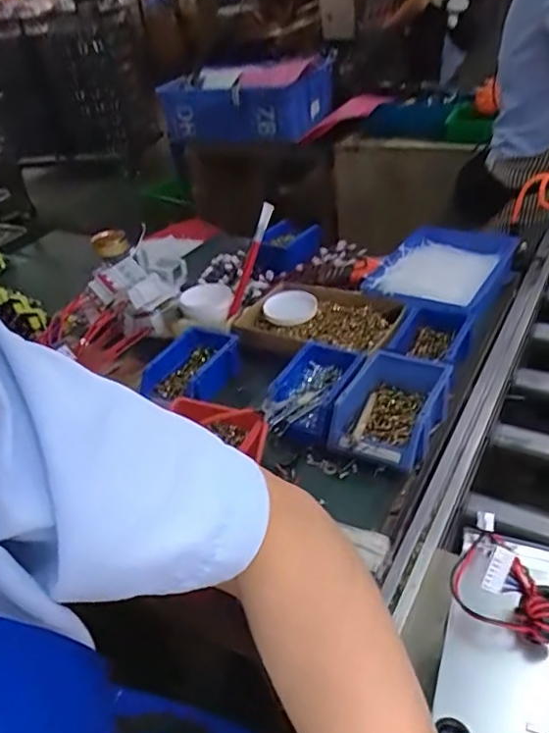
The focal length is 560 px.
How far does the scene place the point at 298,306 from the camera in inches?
40.60

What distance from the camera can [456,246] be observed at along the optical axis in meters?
1.122

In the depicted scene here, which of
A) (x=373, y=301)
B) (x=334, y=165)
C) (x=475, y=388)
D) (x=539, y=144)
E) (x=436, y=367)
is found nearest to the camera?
(x=436, y=367)

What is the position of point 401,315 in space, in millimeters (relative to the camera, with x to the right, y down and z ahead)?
(217, -87, 952)

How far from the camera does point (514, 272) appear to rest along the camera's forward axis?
1.113 metres

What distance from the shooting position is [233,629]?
0.936m

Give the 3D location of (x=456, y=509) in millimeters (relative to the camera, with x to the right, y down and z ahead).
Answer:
(244, 192, 743)

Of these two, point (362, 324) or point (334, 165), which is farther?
point (334, 165)

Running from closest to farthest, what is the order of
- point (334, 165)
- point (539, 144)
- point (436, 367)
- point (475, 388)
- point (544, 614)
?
1. point (544, 614)
2. point (436, 367)
3. point (475, 388)
4. point (539, 144)
5. point (334, 165)

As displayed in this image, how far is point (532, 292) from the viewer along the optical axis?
110.1 centimetres

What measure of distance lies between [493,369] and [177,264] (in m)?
0.705

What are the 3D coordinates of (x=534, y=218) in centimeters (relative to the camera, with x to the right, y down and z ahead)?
(63.0, -35.8, 135.4)

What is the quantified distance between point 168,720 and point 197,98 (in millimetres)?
2331

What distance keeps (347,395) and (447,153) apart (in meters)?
1.240

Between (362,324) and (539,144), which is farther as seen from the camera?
(539,144)

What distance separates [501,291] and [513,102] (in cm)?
42.8

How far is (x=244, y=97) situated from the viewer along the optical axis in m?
2.133

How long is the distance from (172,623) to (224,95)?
6.538 ft

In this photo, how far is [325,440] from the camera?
777 mm

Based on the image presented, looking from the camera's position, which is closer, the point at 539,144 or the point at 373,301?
the point at 373,301

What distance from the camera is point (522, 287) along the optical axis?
3.644 feet

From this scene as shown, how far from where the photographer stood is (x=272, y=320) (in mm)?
1018

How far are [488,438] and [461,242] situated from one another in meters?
0.439
